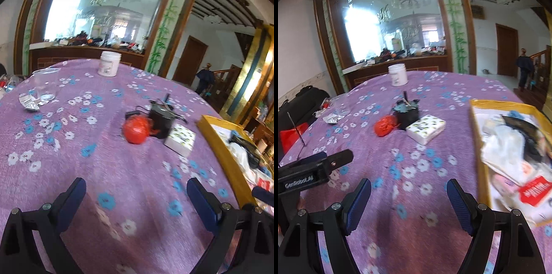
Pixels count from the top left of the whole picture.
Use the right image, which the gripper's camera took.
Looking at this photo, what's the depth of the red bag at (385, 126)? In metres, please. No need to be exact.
~0.30 m
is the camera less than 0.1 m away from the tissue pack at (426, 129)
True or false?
False
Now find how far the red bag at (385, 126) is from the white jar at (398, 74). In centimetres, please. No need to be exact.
~41 cm
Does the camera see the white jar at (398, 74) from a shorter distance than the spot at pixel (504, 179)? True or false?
False
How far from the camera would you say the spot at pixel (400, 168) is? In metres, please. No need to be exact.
~0.22 m
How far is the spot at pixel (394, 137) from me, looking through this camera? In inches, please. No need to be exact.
~12 in
